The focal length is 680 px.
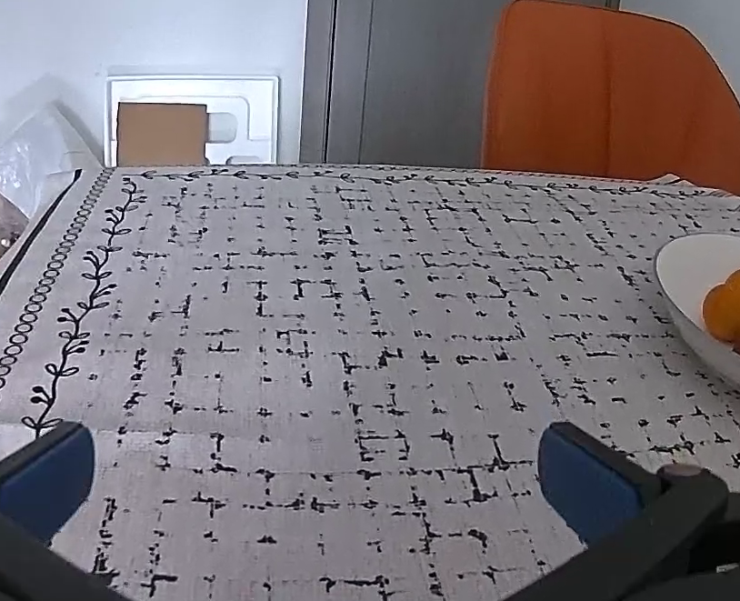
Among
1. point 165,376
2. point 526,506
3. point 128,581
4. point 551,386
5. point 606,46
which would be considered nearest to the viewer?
point 128,581

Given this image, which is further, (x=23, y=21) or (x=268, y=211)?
(x=23, y=21)

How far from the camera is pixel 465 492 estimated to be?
0.29 m

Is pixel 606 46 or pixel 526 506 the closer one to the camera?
pixel 526 506

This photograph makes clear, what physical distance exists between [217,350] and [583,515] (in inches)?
10.33

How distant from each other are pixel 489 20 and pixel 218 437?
5.447 ft

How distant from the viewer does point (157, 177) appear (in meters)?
0.56

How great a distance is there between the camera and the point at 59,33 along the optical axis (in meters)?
1.54

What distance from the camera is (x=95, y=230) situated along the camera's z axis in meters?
0.46

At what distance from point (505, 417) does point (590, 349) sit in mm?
90

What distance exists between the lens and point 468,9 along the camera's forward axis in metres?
1.67

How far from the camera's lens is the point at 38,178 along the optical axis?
1.48m

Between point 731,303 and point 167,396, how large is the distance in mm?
341

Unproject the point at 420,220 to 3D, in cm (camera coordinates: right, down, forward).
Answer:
(3.9, -6.1, 52.0)

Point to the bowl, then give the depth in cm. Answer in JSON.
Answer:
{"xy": [698, 249], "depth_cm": 45.5}

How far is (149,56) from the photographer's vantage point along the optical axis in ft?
5.29

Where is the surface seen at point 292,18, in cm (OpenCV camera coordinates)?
(-19.3, -72.2, 162.5)

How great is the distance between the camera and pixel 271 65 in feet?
5.51
